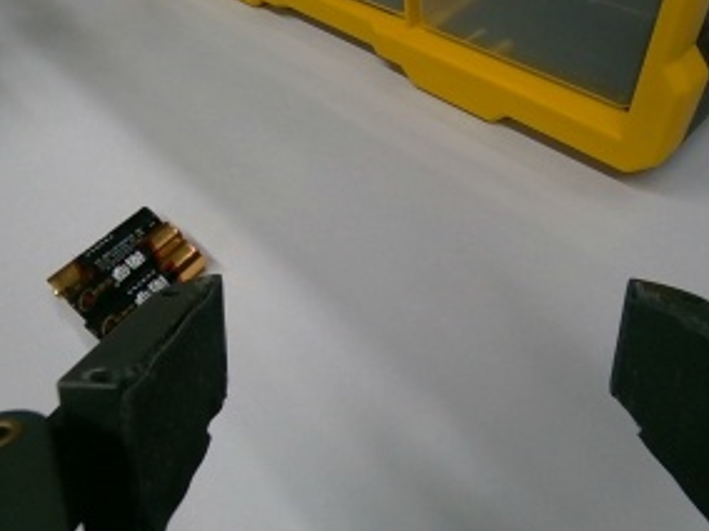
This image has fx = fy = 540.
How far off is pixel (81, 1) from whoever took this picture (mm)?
roughly 392 mm
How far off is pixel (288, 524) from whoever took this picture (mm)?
roughly 159 mm
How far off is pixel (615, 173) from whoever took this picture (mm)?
roughly 221 mm
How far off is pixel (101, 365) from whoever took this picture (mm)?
roughly 69 mm
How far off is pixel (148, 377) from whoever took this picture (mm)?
roughly 70 mm
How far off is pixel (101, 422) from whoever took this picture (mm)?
roughly 65 mm
